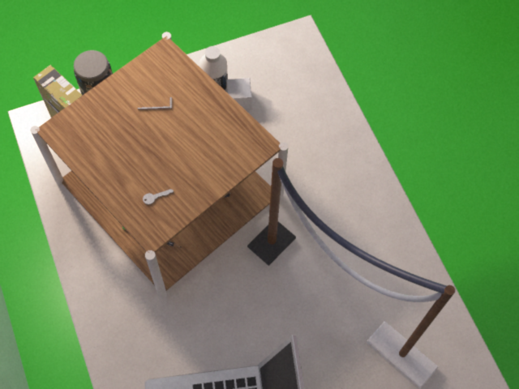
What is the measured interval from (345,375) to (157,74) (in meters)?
0.634

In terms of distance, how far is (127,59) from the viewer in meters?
2.659

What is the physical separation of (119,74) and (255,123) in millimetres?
263

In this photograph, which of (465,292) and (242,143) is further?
(465,292)

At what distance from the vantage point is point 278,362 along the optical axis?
1275 mm

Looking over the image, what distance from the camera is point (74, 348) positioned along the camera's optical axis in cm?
223.2

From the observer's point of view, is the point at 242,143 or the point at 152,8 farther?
the point at 152,8

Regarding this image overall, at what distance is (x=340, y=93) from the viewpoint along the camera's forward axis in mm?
1635

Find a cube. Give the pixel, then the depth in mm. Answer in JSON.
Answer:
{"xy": [240, 91], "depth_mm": 1576}

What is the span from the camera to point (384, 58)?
267.6cm

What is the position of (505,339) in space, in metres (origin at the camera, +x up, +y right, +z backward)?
(-0.420, 0.714, -2.262)

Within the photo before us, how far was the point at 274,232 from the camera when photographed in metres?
1.422

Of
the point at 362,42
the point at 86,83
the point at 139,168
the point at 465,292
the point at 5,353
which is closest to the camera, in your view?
the point at 139,168

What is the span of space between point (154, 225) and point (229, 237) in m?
0.241

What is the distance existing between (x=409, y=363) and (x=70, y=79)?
1.681 m

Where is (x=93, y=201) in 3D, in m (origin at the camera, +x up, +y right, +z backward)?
(-0.013, -0.321, -1.512)

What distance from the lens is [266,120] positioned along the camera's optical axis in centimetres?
160.4

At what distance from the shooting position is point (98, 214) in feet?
4.922
